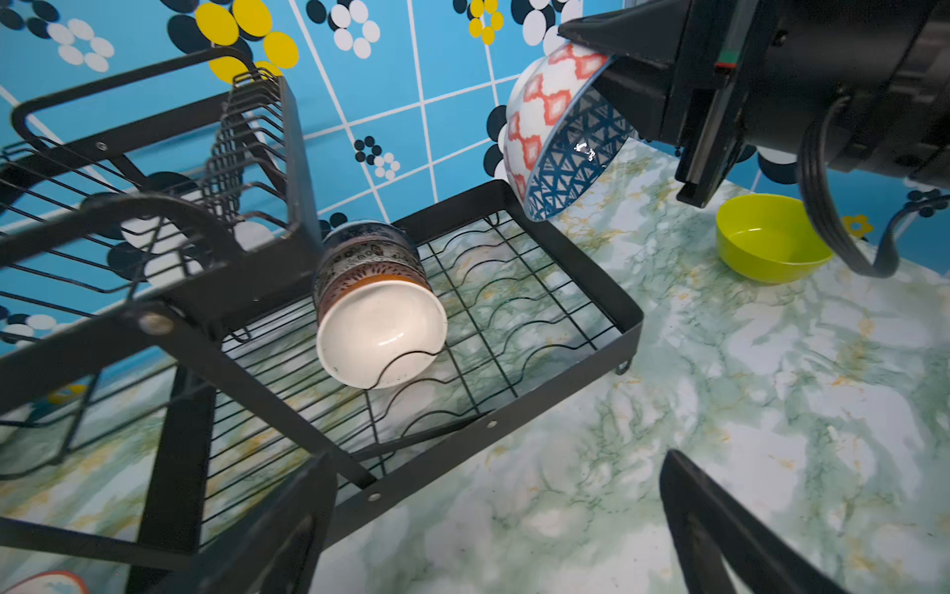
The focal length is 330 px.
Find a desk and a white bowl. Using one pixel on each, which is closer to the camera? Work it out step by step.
Desk: pixel (744, 385), depth ≈ 30.5 cm
White bowl: pixel (380, 333), depth ≈ 35.9 cm
Comparison: 30.5 < 35.9
Closer to the camera: desk
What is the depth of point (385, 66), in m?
0.431
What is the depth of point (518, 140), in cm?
18.6
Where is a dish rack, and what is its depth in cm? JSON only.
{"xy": [513, 413], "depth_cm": 26.9}
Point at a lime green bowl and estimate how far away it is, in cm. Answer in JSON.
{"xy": [766, 242], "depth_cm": 40.2}
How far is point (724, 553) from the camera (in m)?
0.069
